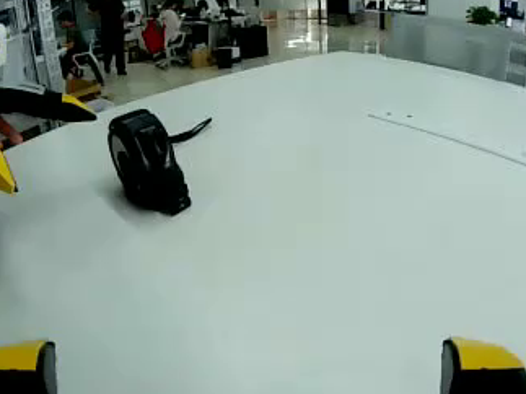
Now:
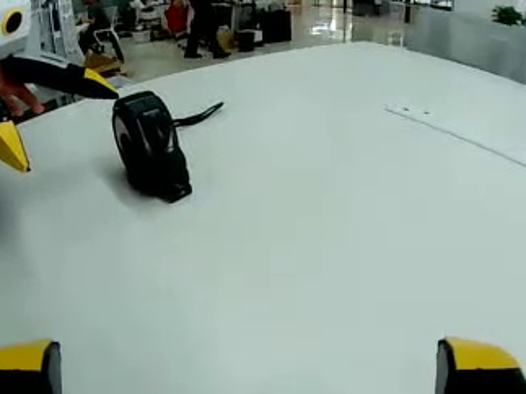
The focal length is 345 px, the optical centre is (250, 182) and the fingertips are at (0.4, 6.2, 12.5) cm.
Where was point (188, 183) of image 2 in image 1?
[187, 196]
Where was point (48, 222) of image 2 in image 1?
[43, 241]
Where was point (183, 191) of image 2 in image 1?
[182, 204]
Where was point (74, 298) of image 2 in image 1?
[79, 311]
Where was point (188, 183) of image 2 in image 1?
[187, 196]
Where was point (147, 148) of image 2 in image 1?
[146, 164]
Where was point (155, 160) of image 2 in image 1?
[154, 175]
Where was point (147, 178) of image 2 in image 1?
[146, 193]
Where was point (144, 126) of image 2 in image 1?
[142, 143]
